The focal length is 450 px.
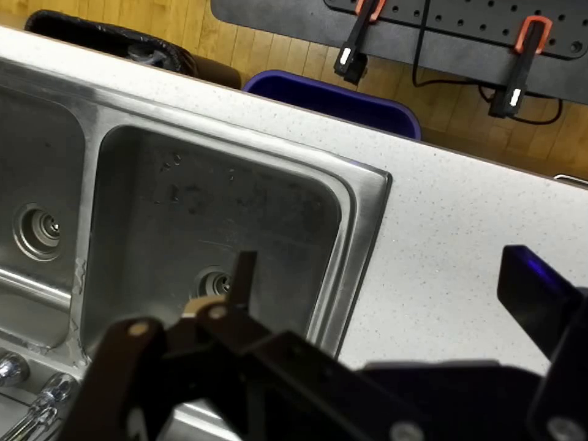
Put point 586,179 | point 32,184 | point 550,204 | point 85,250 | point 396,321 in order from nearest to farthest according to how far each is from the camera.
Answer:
point 550,204
point 396,321
point 85,250
point 32,184
point 586,179

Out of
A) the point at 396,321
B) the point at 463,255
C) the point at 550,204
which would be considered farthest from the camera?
the point at 396,321

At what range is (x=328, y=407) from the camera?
76mm

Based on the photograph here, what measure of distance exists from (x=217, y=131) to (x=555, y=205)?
0.417 m

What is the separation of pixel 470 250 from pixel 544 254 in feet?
0.270

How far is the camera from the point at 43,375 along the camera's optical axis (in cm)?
78.2

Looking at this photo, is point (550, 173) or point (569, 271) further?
point (550, 173)

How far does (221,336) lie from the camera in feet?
0.343

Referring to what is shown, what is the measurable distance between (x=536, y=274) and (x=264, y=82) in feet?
2.853

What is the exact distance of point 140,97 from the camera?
598mm

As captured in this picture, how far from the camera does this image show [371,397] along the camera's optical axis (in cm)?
7.7

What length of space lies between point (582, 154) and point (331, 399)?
147.3 centimetres

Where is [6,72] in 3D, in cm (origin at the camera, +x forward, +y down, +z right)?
(63.4, -21.0, -40.8)

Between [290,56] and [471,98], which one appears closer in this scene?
[471,98]

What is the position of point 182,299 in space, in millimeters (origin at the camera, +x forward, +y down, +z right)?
(830, 146, -206)

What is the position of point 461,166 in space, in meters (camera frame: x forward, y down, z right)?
(0.524, -0.063, 0.197)

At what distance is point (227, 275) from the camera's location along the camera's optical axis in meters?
0.804

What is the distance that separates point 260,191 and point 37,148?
1.411 feet

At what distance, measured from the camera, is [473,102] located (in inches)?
51.61

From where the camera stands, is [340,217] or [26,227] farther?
[26,227]

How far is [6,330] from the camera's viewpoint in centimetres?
79.1

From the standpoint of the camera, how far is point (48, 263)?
0.883m

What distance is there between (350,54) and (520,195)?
0.257 meters
